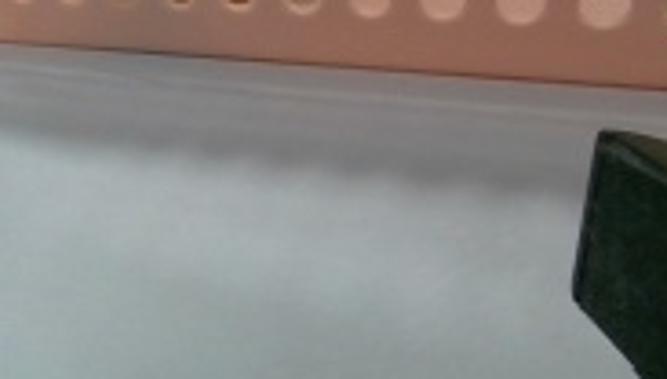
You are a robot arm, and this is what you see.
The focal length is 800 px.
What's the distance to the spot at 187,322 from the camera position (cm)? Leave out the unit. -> 14.5
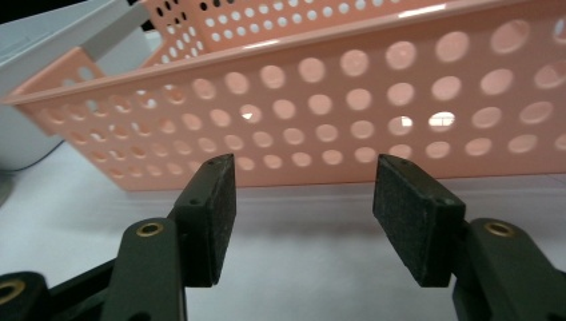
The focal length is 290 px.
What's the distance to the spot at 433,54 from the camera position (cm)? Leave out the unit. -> 9.2
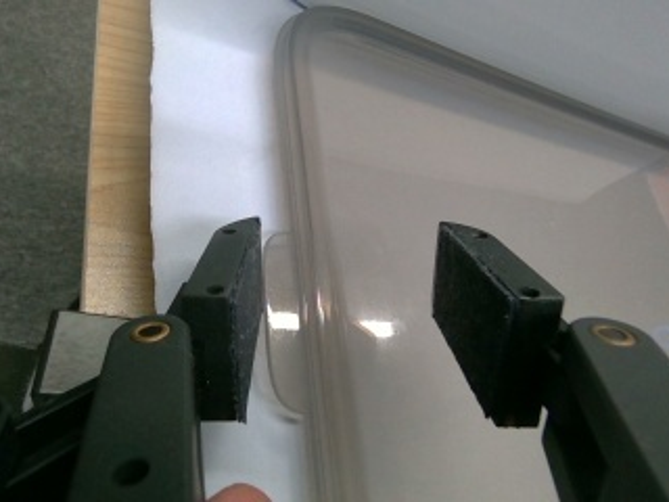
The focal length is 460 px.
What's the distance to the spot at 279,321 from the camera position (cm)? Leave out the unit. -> 10.4
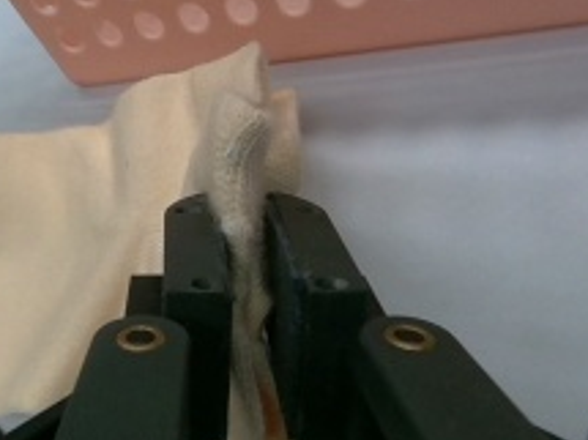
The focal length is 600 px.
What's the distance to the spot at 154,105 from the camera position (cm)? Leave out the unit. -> 13.5
